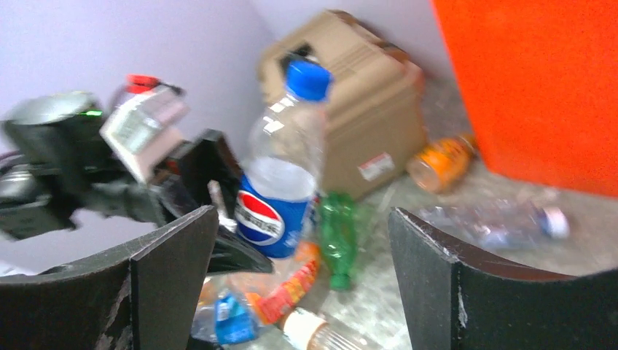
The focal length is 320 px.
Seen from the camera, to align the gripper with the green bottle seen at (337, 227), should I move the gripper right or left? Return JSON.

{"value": "right"}

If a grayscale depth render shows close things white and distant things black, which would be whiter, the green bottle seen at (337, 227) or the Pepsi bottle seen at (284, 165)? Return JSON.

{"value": "the Pepsi bottle"}

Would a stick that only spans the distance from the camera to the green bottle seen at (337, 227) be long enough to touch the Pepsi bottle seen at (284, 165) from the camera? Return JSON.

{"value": "yes"}

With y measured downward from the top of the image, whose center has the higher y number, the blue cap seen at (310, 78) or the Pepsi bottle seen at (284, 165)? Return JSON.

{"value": "the Pepsi bottle"}

